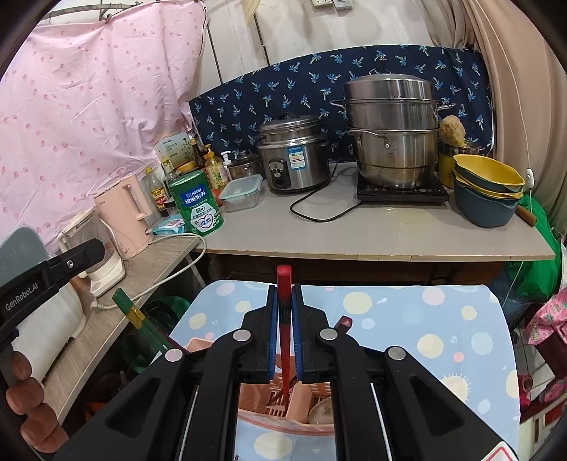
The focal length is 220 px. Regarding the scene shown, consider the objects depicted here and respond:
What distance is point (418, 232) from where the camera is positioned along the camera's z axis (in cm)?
46.0

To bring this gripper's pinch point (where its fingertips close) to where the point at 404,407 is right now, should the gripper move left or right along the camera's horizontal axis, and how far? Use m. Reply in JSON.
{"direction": "right", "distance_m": 0.032}

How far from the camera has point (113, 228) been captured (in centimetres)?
54.2

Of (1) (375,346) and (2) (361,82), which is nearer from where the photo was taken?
(1) (375,346)

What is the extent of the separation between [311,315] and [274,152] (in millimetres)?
683

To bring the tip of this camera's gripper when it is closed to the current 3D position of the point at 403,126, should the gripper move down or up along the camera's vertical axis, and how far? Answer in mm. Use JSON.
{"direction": "up", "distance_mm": 316}

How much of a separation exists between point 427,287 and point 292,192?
0.544 m

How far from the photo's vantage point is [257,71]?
76.9 centimetres

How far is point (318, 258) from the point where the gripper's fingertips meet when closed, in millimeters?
365

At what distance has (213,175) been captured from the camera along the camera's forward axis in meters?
0.925

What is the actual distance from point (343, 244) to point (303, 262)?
11.3 cm

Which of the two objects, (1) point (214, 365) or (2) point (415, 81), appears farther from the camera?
(2) point (415, 81)

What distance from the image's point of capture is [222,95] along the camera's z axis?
2.902 feet

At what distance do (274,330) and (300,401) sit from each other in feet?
0.547

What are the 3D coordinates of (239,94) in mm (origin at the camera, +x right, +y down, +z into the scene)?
(-217, -679, 865)

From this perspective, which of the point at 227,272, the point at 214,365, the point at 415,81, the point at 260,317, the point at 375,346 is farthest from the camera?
the point at 227,272

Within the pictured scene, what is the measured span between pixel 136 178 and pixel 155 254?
245mm

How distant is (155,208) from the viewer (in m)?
0.885

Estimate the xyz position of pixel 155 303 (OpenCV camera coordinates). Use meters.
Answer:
(-0.422, 0.213, 0.603)

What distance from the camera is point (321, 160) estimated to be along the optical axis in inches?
28.78

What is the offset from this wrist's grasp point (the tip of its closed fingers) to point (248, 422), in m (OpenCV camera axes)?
(-0.055, 0.234, 0.104)

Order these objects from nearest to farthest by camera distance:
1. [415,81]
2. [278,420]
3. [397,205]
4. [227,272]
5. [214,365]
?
[214,365]
[278,420]
[415,81]
[397,205]
[227,272]

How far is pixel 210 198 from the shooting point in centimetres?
63.9

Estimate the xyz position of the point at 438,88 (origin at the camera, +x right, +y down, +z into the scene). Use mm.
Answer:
(618, -604, 565)

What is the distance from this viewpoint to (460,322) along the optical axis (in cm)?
27.1

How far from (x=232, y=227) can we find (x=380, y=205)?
0.456 metres

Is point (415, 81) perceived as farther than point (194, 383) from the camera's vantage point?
Yes
